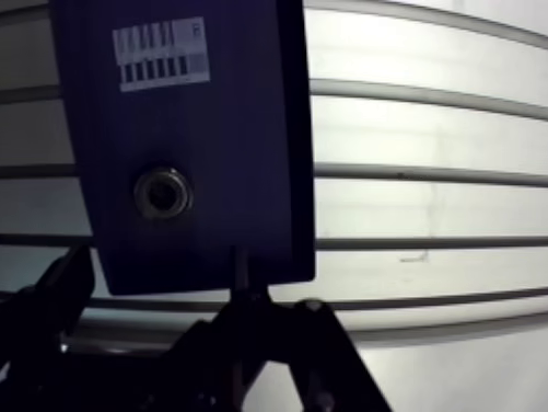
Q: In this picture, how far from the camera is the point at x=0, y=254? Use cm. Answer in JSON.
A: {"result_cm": 25.4}
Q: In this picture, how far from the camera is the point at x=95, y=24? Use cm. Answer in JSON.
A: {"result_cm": 19.9}
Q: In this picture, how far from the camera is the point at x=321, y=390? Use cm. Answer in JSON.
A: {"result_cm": 9.8}
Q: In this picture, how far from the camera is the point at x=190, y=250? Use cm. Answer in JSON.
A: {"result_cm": 25.5}
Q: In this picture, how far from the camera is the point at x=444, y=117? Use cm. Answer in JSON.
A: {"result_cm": 24.5}
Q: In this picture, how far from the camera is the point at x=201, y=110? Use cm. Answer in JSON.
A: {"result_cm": 22.5}
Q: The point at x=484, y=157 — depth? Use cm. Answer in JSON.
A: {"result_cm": 25.7}
